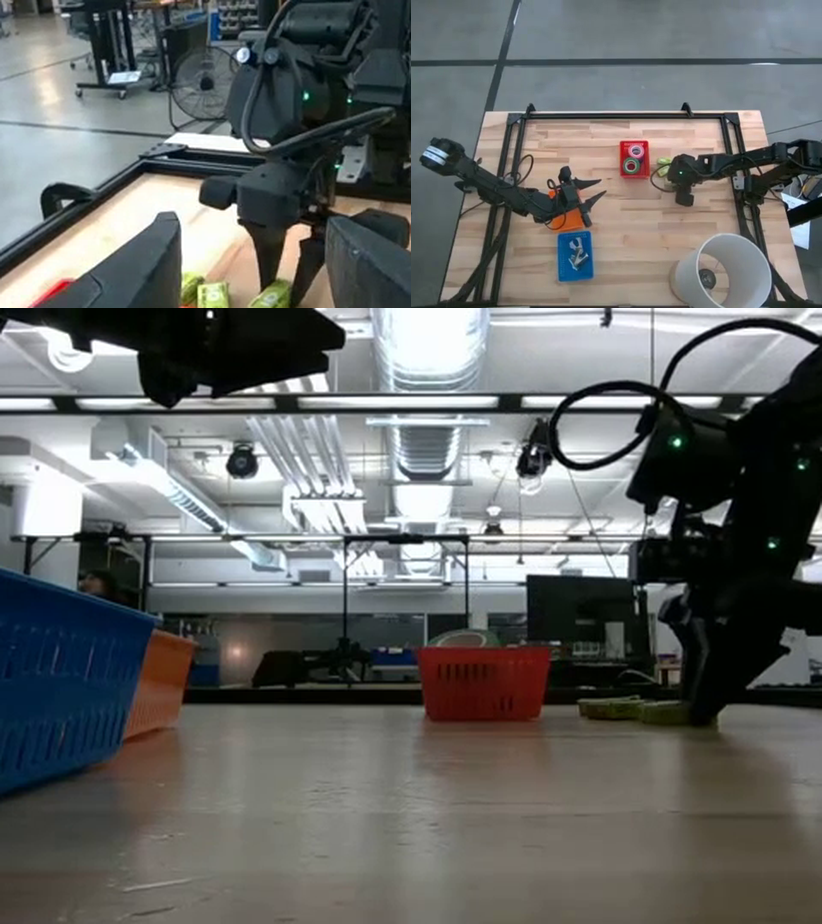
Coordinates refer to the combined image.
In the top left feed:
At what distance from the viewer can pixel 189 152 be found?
0.786m

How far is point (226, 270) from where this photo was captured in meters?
0.499

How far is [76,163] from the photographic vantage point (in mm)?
3013

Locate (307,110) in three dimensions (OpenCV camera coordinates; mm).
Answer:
(76, -32, 349)

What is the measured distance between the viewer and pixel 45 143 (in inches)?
133.90

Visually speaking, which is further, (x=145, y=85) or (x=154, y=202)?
(x=145, y=85)

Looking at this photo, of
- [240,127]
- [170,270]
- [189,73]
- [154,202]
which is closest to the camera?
[170,270]

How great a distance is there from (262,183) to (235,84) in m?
0.081

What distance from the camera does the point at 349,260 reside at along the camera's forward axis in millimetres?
91

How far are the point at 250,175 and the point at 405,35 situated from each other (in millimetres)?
282

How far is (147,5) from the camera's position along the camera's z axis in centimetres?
400.0

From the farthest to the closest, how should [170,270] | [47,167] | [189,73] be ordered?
1. [189,73]
2. [47,167]
3. [170,270]

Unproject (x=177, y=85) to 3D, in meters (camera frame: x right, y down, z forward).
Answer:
(-0.214, -0.534, 3.691)

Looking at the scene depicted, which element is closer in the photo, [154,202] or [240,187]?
[240,187]

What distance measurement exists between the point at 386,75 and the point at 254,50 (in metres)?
0.248

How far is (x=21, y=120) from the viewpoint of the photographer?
156.37 inches

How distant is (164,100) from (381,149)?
3.574 m

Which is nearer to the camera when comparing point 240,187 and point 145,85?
point 240,187

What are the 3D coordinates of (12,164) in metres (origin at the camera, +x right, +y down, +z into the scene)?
(-1.262, 0.067, 3.109)

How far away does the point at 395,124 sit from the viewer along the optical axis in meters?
0.564

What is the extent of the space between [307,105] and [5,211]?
8.047 ft

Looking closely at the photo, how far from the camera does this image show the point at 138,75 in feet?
13.779

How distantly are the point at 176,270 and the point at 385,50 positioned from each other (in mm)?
512
